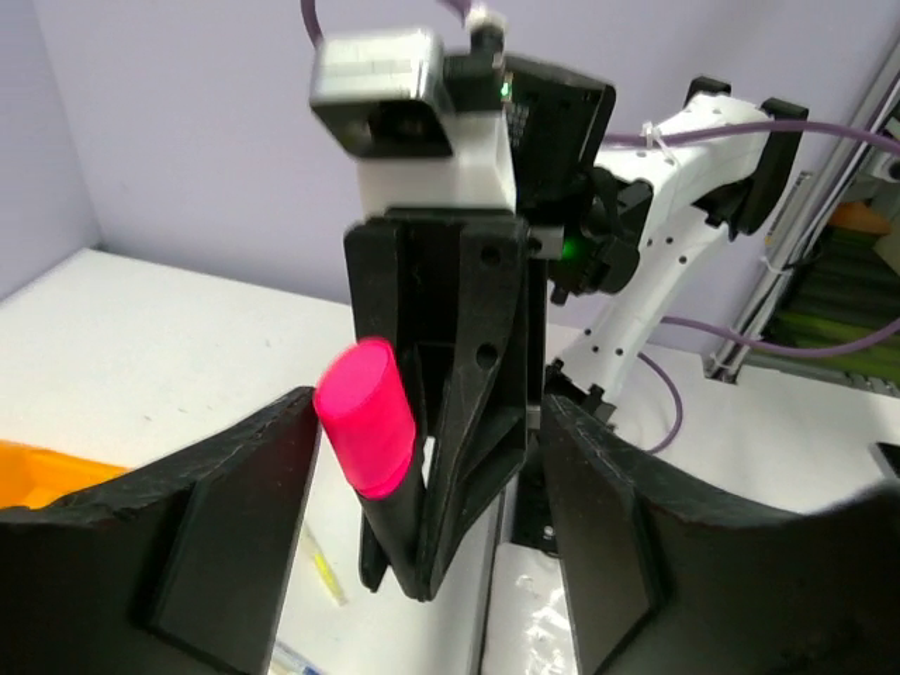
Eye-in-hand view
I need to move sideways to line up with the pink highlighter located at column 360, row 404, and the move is 14 mm to the left.
